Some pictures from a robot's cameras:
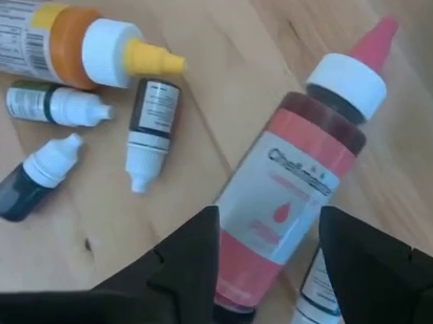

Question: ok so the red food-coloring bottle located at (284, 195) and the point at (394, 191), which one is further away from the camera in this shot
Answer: The point at (394, 191).

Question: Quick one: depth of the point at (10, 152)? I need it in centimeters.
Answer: 17.9 cm.

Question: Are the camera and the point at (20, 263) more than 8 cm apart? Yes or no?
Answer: Yes.

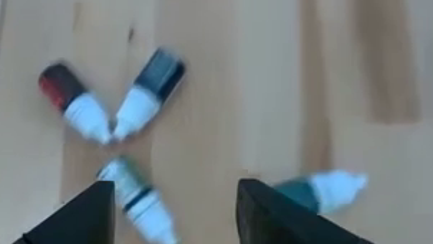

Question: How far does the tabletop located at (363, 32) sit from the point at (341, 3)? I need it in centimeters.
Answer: 1.9 cm.

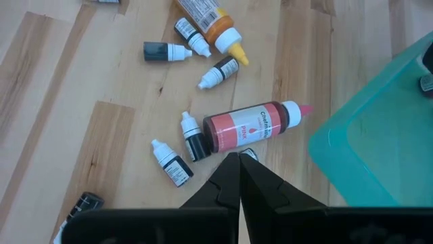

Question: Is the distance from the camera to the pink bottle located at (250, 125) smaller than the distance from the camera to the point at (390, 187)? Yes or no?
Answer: Yes.

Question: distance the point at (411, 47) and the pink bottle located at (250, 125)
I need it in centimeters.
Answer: 26.4 cm.

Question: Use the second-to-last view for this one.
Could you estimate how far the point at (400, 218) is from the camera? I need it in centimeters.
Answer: 23.2 cm.

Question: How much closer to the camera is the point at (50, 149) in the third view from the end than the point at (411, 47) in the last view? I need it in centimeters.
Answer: 13.3 cm.

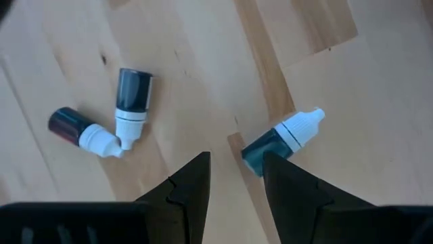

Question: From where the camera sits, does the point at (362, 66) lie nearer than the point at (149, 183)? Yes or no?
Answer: Yes.

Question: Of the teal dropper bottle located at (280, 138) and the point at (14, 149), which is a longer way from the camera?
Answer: The point at (14, 149).

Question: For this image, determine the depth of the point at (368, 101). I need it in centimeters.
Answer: 11.9 cm.

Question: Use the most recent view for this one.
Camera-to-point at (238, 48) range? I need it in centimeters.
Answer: 12.7 cm.

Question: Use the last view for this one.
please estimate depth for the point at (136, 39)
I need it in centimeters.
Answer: 13.6 cm.

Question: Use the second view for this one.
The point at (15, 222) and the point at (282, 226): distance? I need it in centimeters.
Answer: 18.2 cm.

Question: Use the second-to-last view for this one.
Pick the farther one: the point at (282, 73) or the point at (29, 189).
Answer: The point at (282, 73).

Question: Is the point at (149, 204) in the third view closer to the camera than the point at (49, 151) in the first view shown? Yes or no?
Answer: No.

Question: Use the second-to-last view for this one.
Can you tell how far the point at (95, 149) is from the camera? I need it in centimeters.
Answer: 20.0 cm.

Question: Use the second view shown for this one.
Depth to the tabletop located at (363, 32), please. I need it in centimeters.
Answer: 25.6 cm.

